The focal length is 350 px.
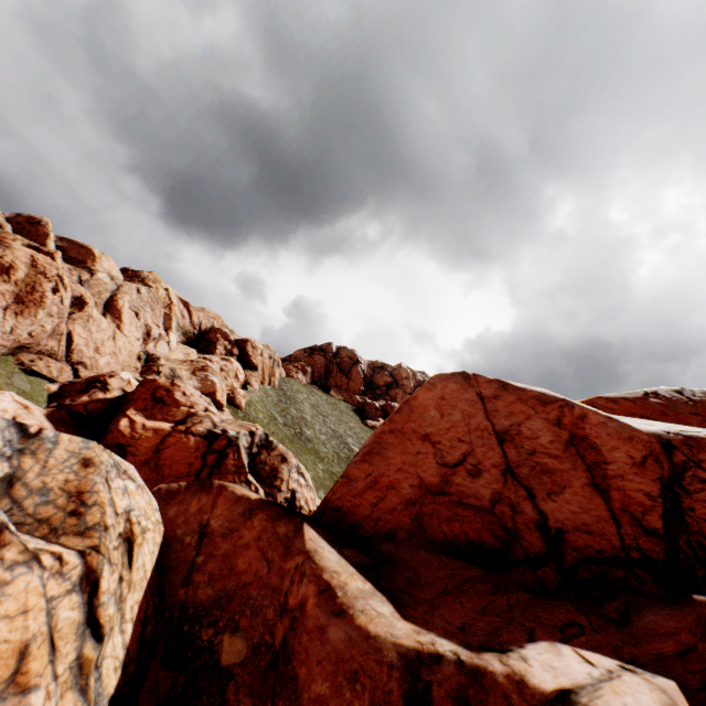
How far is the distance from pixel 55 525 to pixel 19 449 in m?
2.05

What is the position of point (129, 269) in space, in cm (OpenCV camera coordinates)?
(-2500, -932, 3950)

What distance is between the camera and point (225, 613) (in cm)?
1055

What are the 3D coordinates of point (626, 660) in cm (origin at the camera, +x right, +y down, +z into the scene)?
(665, 748, 859)

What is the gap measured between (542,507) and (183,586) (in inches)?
600

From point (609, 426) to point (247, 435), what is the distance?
1805 cm

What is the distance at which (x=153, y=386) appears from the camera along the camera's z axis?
18453 mm

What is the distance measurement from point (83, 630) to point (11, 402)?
11829 millimetres

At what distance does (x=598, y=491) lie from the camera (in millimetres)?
16000

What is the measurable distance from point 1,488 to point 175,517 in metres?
6.14

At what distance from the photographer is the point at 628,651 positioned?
9062 millimetres

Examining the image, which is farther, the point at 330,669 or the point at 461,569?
the point at 461,569

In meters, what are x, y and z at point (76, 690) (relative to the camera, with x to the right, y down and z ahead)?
(-5.49, 6.69, 7.01)

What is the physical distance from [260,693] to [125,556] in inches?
193

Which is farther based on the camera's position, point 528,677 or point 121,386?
point 121,386

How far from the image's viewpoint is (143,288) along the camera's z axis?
3184cm

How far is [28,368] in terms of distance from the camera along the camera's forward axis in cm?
1700

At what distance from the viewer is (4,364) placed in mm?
16250

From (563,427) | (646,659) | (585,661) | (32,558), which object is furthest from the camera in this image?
(563,427)

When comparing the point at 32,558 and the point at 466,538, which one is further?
the point at 466,538

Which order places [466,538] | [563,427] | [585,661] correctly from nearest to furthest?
[585,661] → [466,538] → [563,427]

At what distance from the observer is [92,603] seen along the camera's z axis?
7.71 metres

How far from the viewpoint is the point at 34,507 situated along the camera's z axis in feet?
26.1
